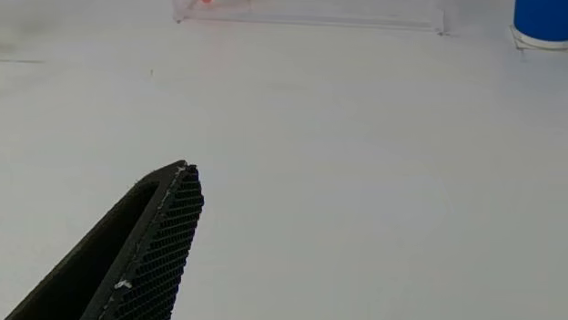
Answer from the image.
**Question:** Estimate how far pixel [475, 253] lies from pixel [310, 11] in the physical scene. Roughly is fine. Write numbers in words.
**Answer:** thirty-one centimetres

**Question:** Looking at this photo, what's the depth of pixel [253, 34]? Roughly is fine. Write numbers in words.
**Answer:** fifty-two centimetres

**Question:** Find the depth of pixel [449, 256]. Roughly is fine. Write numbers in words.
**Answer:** twenty-nine centimetres

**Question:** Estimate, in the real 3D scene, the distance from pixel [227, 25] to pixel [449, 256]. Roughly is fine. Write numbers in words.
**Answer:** thirty-two centimetres

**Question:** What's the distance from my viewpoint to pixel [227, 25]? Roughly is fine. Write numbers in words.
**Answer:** fifty-three centimetres

